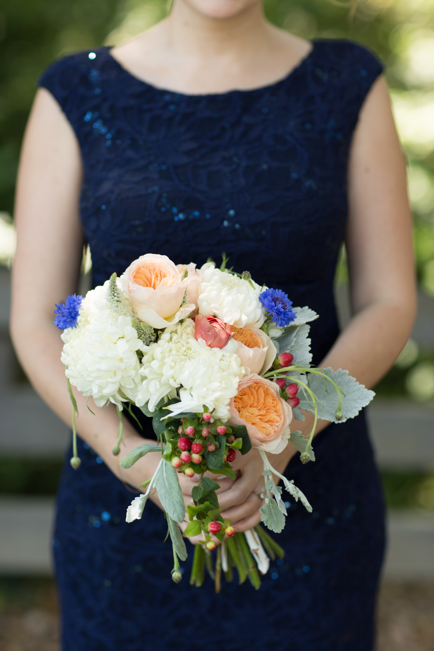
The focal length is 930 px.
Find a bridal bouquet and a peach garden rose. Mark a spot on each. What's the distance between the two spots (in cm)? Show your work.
Bridal bouquet: pixel (203, 392), depth ≈ 91.0 cm
Peach garden rose: pixel (156, 290), depth ≈ 91.6 cm
Difference in the image plane ≈ 11.0 cm
Depth difference = 91.6 - 91.0 = 0.6 cm
Straight-line distance = √(difference in the image plane² + depth difference²) = √(11.0² + 0.6²) = 11.0 cm
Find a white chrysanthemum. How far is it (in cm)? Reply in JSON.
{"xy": [103, 352], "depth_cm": 91.4}
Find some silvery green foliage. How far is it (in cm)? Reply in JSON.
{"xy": [331, 396], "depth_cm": 101.4}
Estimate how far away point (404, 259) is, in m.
1.349
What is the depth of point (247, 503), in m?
1.129
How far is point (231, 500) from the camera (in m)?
1.106
